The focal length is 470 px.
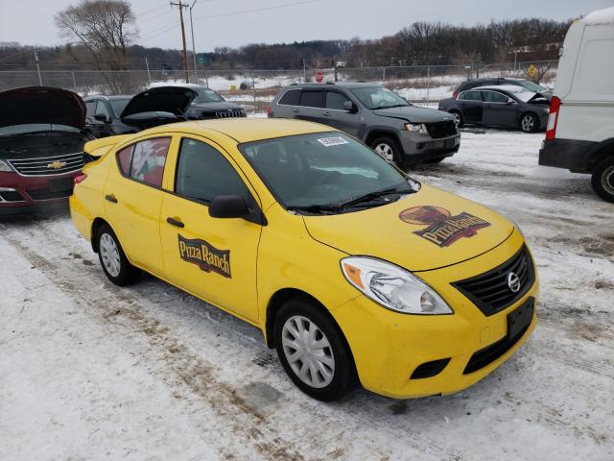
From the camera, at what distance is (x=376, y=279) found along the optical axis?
2.54m

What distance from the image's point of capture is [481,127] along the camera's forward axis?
15.7m

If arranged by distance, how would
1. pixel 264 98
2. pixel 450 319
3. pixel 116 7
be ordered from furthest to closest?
pixel 116 7, pixel 264 98, pixel 450 319

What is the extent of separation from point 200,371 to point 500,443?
1.96 metres

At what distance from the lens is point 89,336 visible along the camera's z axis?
3797 mm

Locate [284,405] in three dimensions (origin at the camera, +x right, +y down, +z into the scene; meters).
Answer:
(-0.14, 1.09, 2.92)

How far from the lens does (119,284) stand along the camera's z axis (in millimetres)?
4691

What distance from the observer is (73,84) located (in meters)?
24.6

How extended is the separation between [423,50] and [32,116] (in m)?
58.6

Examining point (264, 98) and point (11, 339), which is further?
point (264, 98)

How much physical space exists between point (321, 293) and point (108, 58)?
53.1 m

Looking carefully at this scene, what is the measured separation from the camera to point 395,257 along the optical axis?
8.59 ft

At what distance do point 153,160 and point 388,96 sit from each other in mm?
7198

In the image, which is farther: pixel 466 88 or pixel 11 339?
pixel 466 88

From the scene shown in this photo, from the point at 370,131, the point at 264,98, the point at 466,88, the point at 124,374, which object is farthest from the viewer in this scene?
the point at 264,98

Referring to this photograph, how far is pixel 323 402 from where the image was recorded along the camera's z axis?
114 inches

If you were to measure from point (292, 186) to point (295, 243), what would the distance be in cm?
61

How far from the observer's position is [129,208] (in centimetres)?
415

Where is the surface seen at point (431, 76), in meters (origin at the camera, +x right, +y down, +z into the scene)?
(8.10, -10.04, 30.59)

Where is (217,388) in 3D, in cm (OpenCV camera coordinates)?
(-59, 104, 310)

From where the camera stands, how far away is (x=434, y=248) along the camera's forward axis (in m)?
2.71

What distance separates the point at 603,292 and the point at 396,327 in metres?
2.74

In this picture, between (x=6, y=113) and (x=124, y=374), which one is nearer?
(x=124, y=374)
